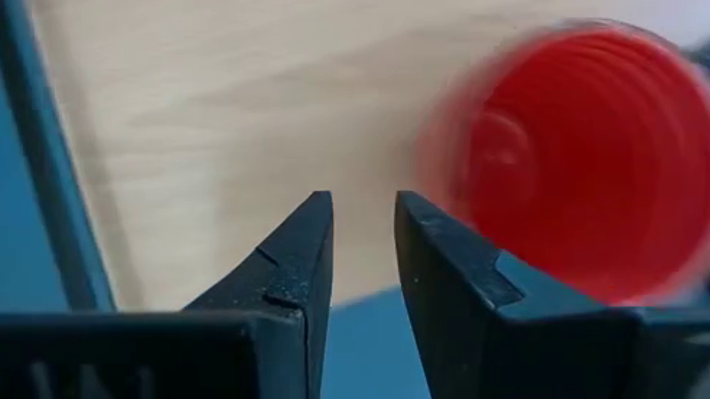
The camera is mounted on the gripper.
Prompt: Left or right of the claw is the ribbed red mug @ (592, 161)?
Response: Right.

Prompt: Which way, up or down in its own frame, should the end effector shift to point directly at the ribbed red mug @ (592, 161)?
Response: Down.

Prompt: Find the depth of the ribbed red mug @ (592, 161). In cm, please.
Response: Roughly 21 cm.

